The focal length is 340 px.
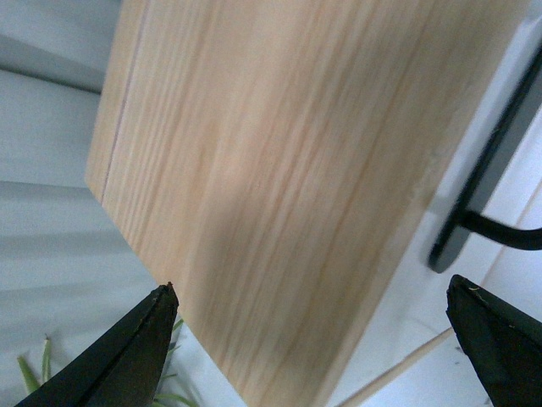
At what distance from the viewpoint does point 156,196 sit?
0.613ft

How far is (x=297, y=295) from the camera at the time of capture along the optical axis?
11.3 cm

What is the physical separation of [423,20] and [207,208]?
0.10 meters

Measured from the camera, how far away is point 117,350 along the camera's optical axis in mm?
71

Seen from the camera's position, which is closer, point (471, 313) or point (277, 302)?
point (471, 313)

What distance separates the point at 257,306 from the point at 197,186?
0.06 meters

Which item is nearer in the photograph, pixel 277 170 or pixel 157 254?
pixel 277 170

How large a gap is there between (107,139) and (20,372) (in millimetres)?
310

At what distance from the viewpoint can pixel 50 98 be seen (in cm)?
28.2

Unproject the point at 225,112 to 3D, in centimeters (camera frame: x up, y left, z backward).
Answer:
(4.1, 1.9, -14.6)

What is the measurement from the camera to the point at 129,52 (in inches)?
8.89

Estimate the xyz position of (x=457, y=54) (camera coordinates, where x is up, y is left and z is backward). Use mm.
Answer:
(37, -46, -82)

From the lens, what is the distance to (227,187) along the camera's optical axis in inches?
5.59

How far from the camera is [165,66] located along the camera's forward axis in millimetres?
187

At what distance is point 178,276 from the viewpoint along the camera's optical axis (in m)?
0.17

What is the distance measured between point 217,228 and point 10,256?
288 mm

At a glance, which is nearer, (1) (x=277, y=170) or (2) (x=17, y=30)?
(1) (x=277, y=170)

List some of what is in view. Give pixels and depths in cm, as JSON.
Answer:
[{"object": "handle", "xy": [496, 161], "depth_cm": 11.2}]
